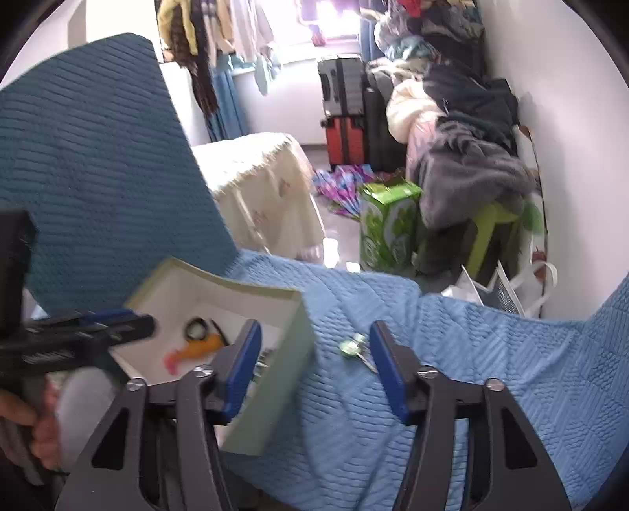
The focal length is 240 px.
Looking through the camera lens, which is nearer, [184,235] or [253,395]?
[253,395]

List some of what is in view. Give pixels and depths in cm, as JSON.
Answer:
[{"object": "green carton", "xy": [387, 228], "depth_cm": 73.5}, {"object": "small green key charm", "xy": [352, 347], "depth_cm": 29.2}, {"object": "box", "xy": [298, 345], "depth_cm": 25.5}, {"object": "cream-draped table", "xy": [259, 189], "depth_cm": 58.4}]

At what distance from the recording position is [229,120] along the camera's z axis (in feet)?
6.353

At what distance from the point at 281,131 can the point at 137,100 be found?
214.6 centimetres

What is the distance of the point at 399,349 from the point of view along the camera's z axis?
92 mm

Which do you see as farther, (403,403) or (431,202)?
(431,202)

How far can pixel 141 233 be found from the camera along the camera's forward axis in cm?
29.0

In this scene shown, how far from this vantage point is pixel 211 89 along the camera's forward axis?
48.94 inches

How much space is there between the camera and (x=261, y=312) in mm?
314

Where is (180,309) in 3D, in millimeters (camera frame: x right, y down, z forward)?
(-226, 81, 366)

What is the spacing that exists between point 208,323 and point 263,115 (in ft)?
7.447

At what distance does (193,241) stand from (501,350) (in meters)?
0.517

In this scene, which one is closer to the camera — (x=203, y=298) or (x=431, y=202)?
(x=203, y=298)

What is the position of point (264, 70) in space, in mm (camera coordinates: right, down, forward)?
(-313, -1255, 1193)

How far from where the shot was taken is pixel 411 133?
0.863m

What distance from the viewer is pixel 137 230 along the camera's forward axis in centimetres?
28.3

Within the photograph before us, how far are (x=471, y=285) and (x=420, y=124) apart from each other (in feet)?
2.148

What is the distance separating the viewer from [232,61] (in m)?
1.238
